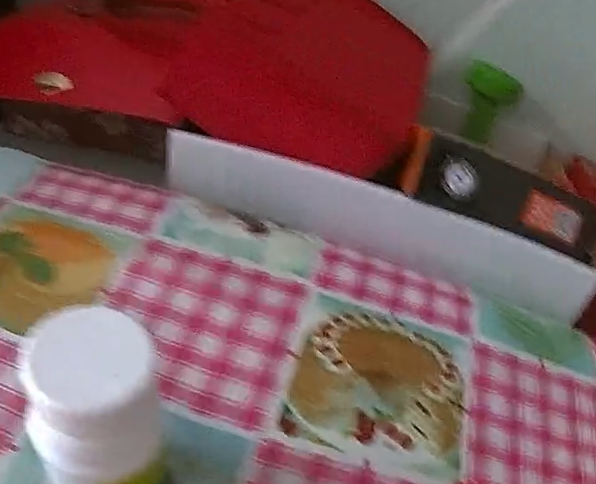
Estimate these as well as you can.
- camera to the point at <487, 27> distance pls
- The point at <487, 27> is at a depth of 615 mm.
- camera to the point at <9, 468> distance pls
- The point at <9, 468> is at a depth of 221 mm.
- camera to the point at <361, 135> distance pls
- The point at <361, 135> is at a depth of 426 mm.
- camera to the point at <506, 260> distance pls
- The point at <506, 260> is at a depth of 433 mm.
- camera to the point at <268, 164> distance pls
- The point at <268, 164> is at a depth of 447 mm.
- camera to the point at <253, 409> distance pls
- The point at <253, 409> is at a depth of 286 mm.
